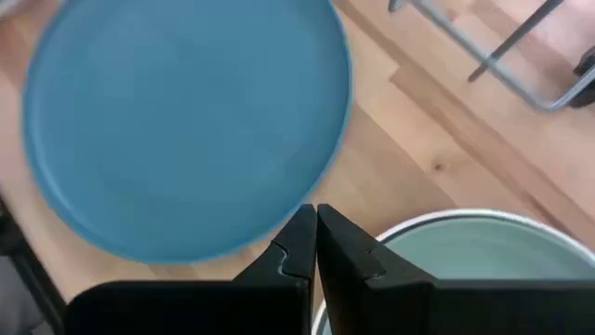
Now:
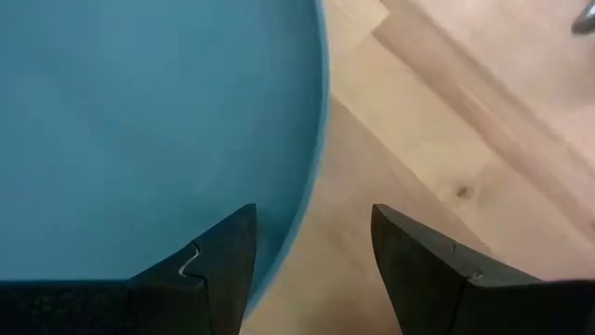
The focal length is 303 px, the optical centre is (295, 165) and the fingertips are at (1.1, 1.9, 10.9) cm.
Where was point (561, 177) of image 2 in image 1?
[504, 163]
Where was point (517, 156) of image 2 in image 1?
[474, 150]
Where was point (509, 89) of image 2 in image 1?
[472, 112]
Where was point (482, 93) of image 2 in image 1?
[455, 113]
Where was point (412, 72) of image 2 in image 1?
[411, 99]
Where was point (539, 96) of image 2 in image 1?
[493, 117]
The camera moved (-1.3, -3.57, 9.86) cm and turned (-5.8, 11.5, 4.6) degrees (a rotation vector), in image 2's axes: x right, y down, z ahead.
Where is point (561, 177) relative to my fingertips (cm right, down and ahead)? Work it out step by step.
Match in image 1: (504, 163)
Lens distortion: small
Corrected for the turn = (504, 163) rotated by (5.8, -11.5, -4.6) degrees = (424, 121)
Disparity in x = 424 - 561 = -137 px
Pixels from centre = 424 - 295 = 129 px
Depth = (focal length * move right - pixels from centre * move ahead) / disparity = (303 * (-1.3) - 129 * 9.86) / (-137) = (-393.9 - 1271.94) / (-137) = -1665.84 / (-137) = 12.2 cm
Right of the camera ~ 10.9 cm
Down from the camera ~ 0.5 cm
Offset = (right, down, depth) - fingertips = (10.9, 0.5, 12.2) - (1.1, 1.9, 10.9) = (9.8, -1.4, 1.3) cm
Between the fingers? no
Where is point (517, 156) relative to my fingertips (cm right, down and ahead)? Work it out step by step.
Match in image 1: (474, 150)
Lens distortion: small
Corrected for the turn = (474, 150) rotated by (5.8, -11.5, -4.6) degrees = (399, 111)
Disparity in x = 399 - 517 = -118 px
Pixels from centre = 399 - 295 = 104 px
Depth = (focal length * move right - pixels from centre * move ahead) / disparity = (303 * (-1.3) - 104 * 9.86) / (-118) = (-393.9 - 1025.44) / (-118) = -1419.34 / (-118) = 12.0 cm
Right of the camera = (x - centre x) * depth / focal length = (517 - 295) * 12.0 / 303 = 8.8 cm
Down from the camera = (y - centre y) * depth / focal length = (156 - 165) * 12.0 / 303 = -0.4 cm
Offset = (right, down, depth) - fingertips = (8.8, -0.4, 12.0) - (1.1, 1.9, 10.9) = (7.7, -2.3, 1.1) cm
Between the fingers? no
